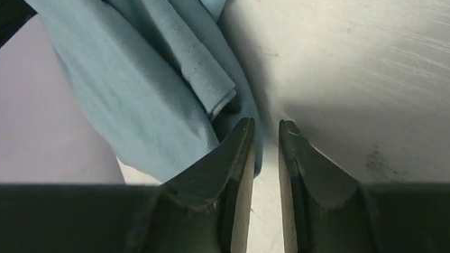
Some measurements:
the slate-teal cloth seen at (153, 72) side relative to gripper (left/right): left
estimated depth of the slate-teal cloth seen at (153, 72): 15 centimeters
